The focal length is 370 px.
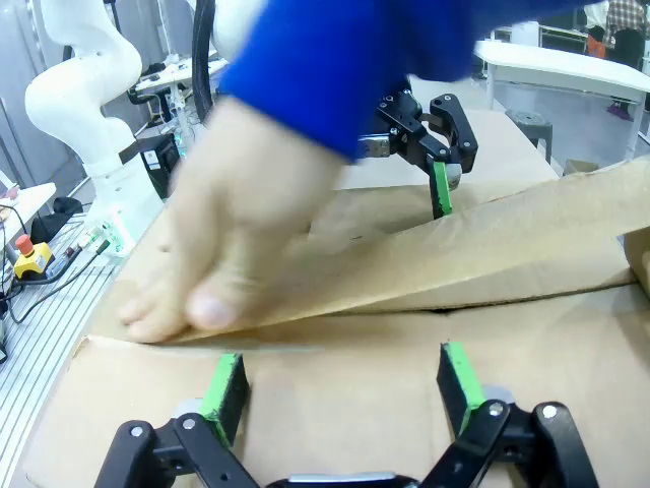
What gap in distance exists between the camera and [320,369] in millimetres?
148

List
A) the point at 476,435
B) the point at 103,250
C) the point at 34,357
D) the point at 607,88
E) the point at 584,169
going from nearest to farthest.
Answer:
1. the point at 476,435
2. the point at 34,357
3. the point at 103,250
4. the point at 607,88
5. the point at 584,169

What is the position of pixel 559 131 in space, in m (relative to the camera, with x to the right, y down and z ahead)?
(2.037, -1.072, 2.633)

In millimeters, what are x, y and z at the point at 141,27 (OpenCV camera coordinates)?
(-2293, -2807, 3531)

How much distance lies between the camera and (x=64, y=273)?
0.63m

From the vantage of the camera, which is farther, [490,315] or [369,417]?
[490,315]

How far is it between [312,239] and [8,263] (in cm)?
84.4

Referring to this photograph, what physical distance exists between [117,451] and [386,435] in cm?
9.1

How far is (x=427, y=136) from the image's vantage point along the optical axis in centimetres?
23.2

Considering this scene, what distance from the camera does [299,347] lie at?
0.567 ft

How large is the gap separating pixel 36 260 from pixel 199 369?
71.5 centimetres

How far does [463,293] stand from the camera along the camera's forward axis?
0.19 m

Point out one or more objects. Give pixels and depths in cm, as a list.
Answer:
- red emergency button [29, 255]: 61.0 cm

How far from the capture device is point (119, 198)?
59.9 centimetres

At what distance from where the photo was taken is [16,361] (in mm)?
467

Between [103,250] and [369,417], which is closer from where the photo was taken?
[369,417]

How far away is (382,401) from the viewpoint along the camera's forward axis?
13.3 centimetres

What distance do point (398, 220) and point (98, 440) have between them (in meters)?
0.22
